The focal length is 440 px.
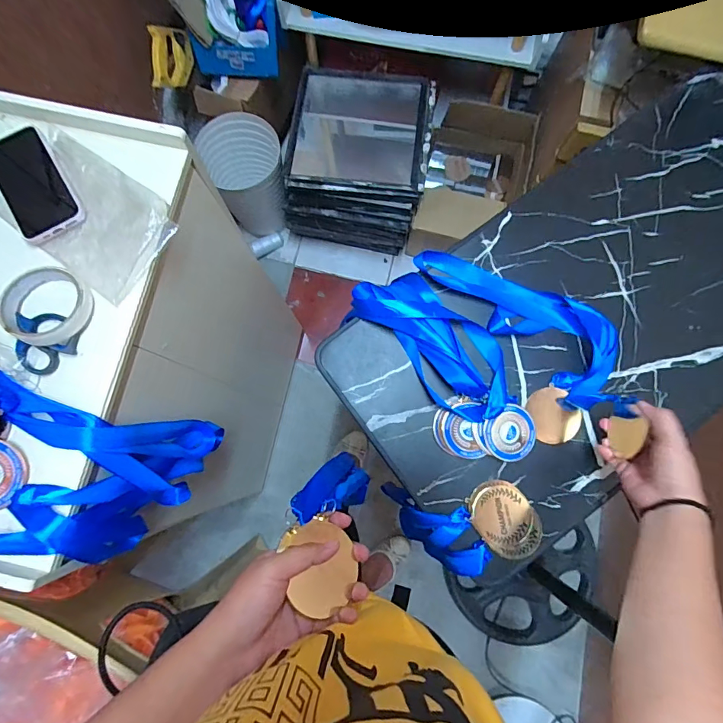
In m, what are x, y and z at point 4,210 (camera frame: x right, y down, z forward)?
(-0.427, -0.180, 0.521)

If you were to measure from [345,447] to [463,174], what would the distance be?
87.9 centimetres

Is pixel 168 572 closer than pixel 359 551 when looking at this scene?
No

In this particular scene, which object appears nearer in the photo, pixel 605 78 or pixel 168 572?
pixel 605 78

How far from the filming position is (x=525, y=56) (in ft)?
3.42

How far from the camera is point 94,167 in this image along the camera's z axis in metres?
0.53

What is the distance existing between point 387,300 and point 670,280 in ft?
1.34

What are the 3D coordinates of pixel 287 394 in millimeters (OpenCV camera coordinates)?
(-212, 96, 1257)

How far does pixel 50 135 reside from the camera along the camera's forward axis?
0.53 metres

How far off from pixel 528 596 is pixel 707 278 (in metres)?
0.91

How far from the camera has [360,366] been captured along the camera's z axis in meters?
0.61

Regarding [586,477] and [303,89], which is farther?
[303,89]

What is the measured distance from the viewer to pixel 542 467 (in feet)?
1.90

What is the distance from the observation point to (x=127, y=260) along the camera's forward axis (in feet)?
1.62

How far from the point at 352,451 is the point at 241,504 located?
350 millimetres

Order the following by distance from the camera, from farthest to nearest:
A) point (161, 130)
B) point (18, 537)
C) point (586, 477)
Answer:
point (586, 477) > point (161, 130) > point (18, 537)

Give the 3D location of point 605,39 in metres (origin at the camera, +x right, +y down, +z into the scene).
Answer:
(0.495, -0.654, 0.884)

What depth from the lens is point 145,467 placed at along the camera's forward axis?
0.54m

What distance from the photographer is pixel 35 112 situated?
50.5 cm

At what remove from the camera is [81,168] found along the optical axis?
53.0cm

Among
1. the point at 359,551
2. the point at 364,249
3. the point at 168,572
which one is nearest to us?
the point at 359,551

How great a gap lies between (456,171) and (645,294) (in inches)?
32.75

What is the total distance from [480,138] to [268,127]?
615 mm
